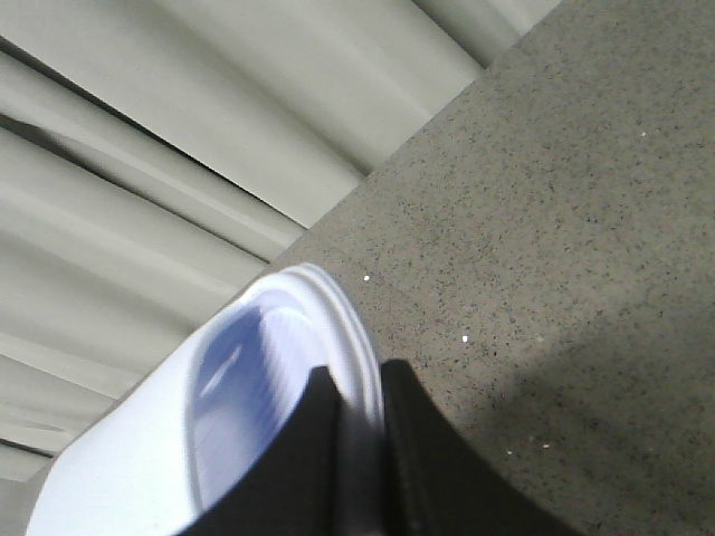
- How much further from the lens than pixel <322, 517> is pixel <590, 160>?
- Pixel <590, 160> sits 32.0 cm further back.
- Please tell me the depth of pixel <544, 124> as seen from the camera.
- It's about 43.8 cm away.
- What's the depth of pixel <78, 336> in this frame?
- Around 74.8 cm.
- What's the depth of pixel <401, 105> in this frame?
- Somewhere near 56.9 cm.
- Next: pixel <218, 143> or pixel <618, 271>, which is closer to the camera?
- Pixel <618, 271> is nearer the lens.
